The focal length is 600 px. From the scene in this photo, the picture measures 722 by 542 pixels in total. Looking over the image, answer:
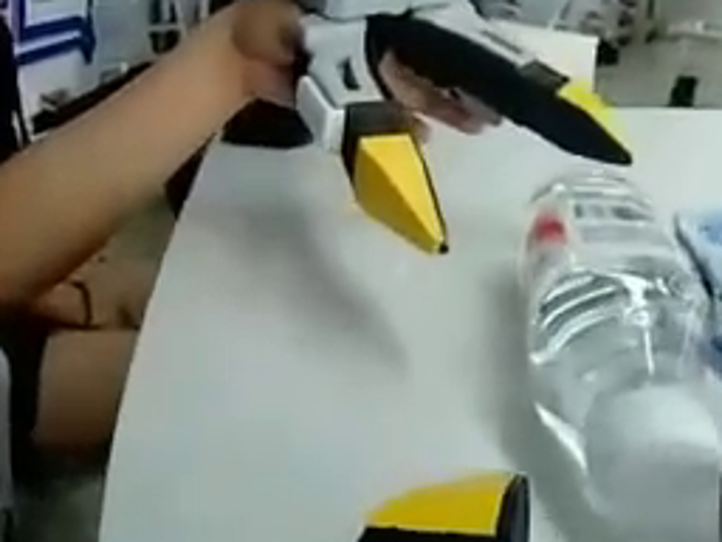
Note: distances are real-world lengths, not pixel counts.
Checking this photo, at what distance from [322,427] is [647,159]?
1.306 feet

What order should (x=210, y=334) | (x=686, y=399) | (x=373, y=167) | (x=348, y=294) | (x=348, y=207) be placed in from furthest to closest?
(x=348, y=207), (x=348, y=294), (x=210, y=334), (x=373, y=167), (x=686, y=399)

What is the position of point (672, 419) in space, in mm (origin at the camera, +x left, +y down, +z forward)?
(-65, 34, 115)

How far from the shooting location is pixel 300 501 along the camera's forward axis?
0.171 metres

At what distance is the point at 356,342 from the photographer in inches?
9.66

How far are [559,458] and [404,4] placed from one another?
216 mm

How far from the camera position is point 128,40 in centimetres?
371.6

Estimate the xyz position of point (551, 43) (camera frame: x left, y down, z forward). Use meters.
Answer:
(-0.600, -0.757, 1.810)

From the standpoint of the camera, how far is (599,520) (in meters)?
0.148

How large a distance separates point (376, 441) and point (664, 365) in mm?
97

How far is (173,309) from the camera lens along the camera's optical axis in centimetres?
27.8

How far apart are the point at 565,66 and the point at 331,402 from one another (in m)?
1.911

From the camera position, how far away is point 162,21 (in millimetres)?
4350

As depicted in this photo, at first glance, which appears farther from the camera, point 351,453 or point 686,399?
point 351,453

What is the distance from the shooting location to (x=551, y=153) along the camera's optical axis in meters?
0.484

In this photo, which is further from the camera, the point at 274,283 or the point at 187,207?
the point at 187,207

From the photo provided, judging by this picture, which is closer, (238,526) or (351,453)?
(238,526)

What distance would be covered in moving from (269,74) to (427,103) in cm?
9.0

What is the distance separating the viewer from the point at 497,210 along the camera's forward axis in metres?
0.369

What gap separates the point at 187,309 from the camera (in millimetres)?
277

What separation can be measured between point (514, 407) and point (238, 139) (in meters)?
0.407

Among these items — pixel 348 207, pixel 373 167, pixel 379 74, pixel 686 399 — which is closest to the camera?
pixel 686 399

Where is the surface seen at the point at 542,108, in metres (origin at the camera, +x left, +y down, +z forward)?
(-0.087, -0.080, 0.276)
